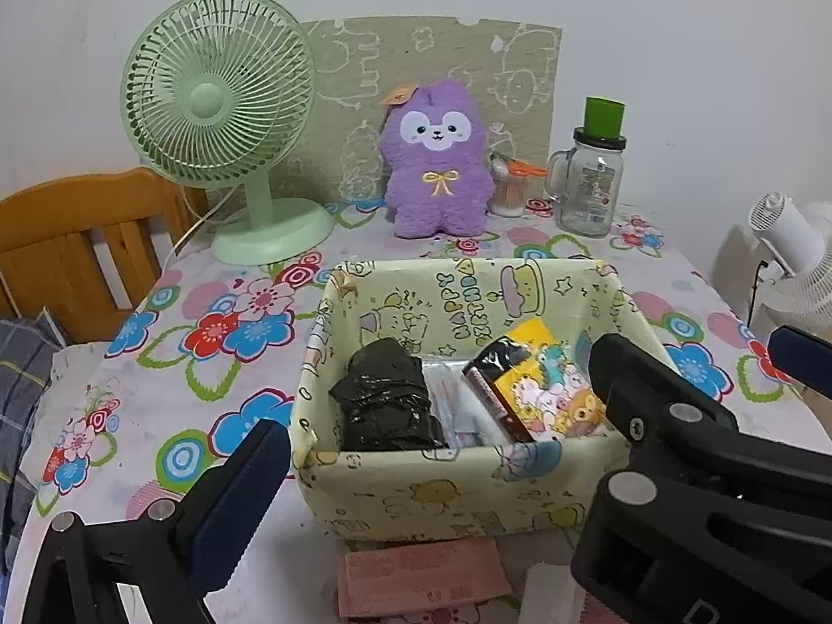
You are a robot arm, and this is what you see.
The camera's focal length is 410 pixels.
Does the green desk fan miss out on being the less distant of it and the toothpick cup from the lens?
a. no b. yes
a
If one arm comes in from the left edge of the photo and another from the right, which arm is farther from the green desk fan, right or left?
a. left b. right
b
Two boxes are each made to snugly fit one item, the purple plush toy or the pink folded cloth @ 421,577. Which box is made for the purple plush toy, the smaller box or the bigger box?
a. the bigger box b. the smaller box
a
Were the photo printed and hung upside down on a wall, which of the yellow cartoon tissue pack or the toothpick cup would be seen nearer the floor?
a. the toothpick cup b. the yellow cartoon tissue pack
a
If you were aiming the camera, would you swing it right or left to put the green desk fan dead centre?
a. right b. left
b
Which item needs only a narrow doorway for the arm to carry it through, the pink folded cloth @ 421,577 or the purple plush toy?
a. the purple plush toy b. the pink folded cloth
b
